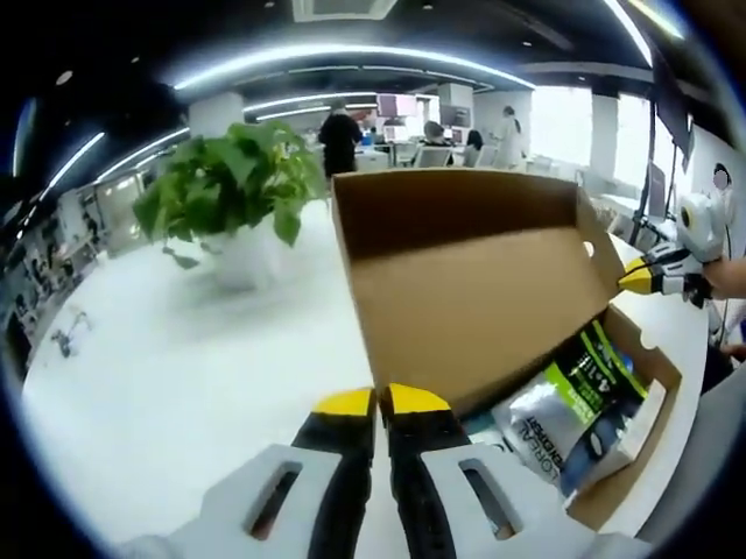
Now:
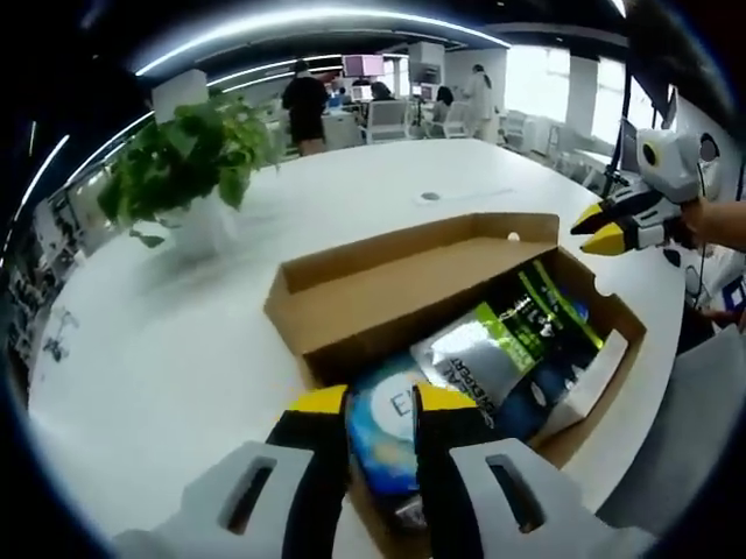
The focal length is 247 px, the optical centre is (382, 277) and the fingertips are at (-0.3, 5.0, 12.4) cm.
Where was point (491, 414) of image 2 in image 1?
[559, 465]
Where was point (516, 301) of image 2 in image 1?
[579, 359]
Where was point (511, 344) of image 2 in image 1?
[575, 400]
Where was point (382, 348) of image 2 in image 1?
[465, 409]
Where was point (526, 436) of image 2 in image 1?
[582, 481]
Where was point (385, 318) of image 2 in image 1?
[465, 375]
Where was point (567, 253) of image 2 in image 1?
[617, 310]
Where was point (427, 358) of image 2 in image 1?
[506, 418]
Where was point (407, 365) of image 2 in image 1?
[486, 424]
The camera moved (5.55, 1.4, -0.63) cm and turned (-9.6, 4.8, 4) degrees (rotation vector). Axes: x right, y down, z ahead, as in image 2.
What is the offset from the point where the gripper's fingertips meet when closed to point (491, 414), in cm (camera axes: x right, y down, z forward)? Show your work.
In image 1: (559, 465)
Lens distortion: too large to triangulate
Depth by eye ≈ 15.1 cm
Right of the camera ≈ 8.2 cm
Down from the camera ≈ 10.2 cm
Offset = (right, down, depth) − fingertips = (8.2, 10.2, 15.1) − (-0.3, 5.0, 12.4) = (8.5, 5.2, 2.7) cm
Between the fingers? no
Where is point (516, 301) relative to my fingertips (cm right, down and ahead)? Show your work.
In image 1: (579, 359)
Lens distortion: too large to triangulate
Depth by eye ≈ 20.5 cm
Right of the camera ≈ 12.6 cm
Down from the camera ≈ 2.2 cm
Offset = (right, down, depth) − fingertips = (12.6, 2.2, 20.5) − (-0.3, 5.0, 12.4) = (12.9, -2.8, 8.1) cm
Between the fingers? no
